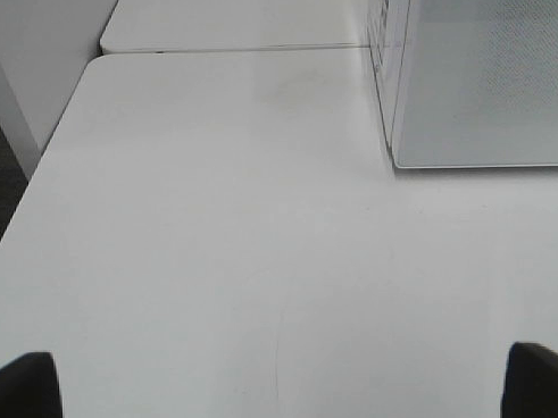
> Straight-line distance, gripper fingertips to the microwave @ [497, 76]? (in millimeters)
409 mm
